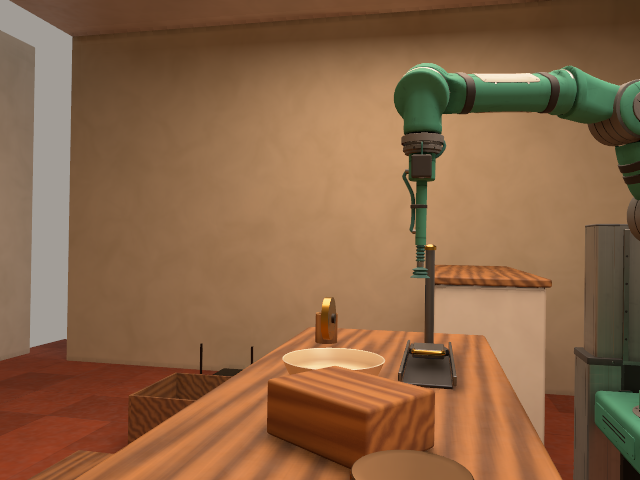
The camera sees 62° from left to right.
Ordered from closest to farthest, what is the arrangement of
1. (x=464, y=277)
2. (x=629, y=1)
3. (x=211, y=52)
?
(x=464, y=277)
(x=629, y=1)
(x=211, y=52)

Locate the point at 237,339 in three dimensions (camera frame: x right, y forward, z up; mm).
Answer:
(-768, 4980, -926)

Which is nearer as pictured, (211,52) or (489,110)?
(489,110)

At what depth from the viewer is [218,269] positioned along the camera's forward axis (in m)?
5.026

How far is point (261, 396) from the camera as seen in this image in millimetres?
1086

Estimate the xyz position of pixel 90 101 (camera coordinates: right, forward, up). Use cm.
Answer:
(-228.5, 532.8, 137.9)

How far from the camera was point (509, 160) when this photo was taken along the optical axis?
4.487 metres

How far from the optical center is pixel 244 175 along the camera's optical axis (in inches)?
196.08

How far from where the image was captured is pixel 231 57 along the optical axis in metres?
5.018

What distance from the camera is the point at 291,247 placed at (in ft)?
16.007

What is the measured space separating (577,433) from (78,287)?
507.4 cm

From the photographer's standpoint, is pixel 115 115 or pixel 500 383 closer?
pixel 500 383

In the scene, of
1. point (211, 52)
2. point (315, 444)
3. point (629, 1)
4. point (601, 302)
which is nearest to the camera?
point (315, 444)

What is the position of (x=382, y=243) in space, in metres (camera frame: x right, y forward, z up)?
(0.549, 4.705, -0.031)

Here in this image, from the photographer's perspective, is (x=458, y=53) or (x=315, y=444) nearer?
(x=315, y=444)

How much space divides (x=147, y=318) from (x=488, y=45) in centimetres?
397.3

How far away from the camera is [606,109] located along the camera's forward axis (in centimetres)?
92.0

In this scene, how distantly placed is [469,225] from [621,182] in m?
1.228

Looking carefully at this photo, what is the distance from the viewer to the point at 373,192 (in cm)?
472.6

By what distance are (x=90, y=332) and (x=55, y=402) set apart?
4.586ft

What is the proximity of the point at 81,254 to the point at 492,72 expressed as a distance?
4219 mm

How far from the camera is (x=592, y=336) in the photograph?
1.201m

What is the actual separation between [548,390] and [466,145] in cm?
214.6
